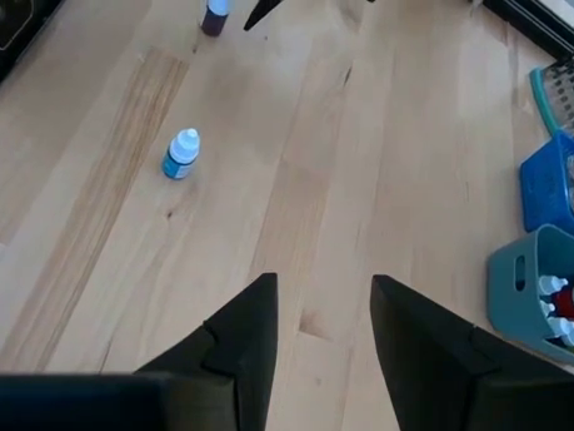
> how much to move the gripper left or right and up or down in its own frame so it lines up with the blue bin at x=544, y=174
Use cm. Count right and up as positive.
+26.7, -5.1
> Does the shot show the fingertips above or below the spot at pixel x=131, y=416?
above
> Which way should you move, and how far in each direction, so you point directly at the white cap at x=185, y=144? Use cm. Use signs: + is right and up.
-7.7, +1.2
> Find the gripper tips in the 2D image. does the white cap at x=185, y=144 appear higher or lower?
higher
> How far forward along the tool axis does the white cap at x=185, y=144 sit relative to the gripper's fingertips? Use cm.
15.9
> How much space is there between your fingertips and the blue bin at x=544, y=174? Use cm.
43.4
